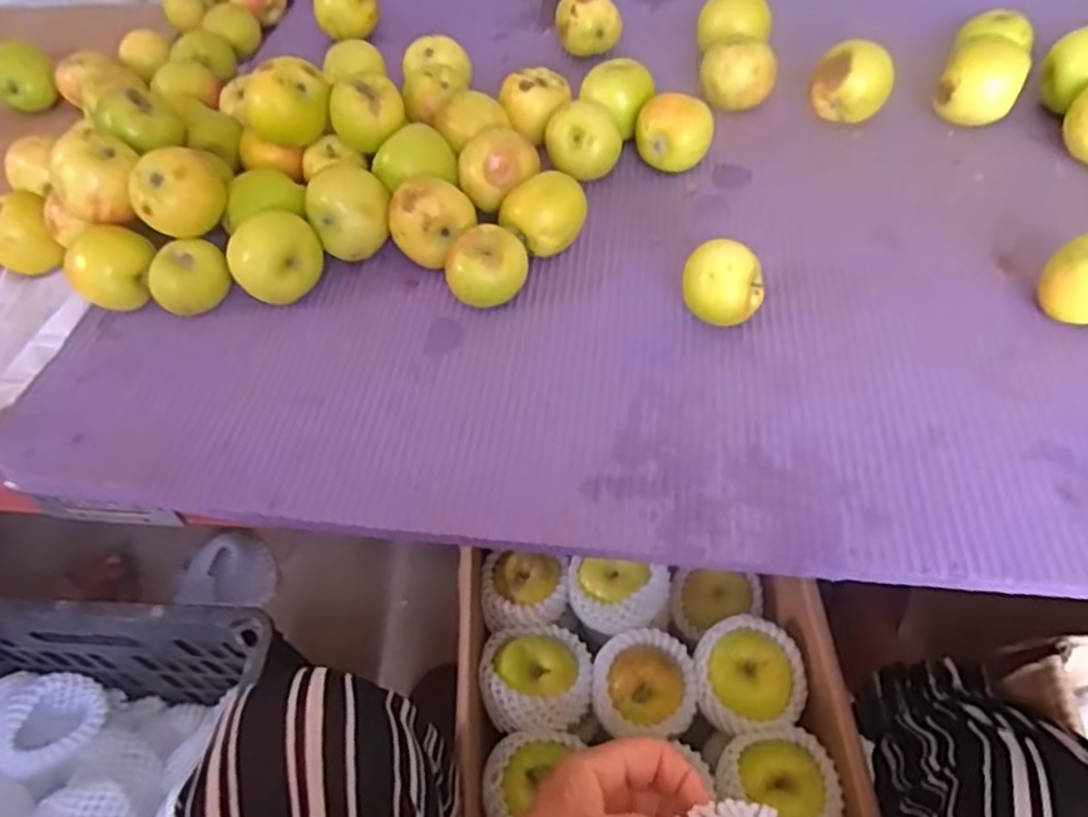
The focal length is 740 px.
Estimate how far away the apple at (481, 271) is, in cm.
52.1
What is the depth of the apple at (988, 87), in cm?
58.6
